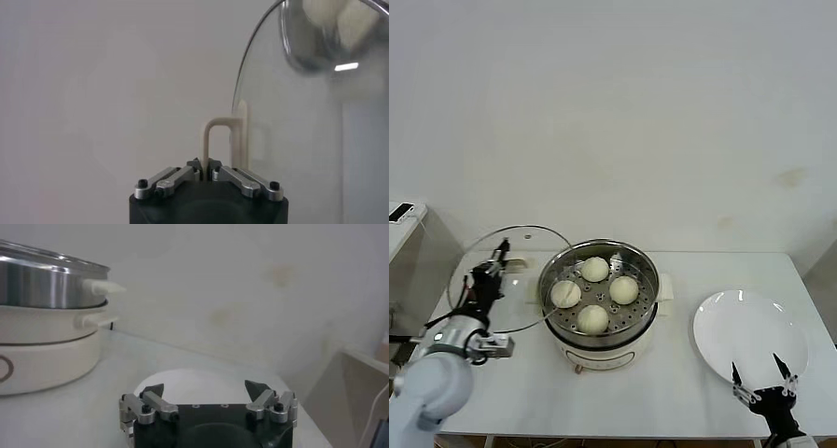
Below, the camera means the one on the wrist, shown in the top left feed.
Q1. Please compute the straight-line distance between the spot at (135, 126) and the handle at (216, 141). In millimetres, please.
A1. 232 mm

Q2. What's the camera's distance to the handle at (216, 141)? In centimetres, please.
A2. 54.8 cm

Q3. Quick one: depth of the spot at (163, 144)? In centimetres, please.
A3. 56.3 cm

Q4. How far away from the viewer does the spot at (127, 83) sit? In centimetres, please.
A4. 57.0 cm

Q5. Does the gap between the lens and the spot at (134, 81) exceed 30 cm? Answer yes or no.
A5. yes

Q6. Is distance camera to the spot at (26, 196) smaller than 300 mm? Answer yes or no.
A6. no

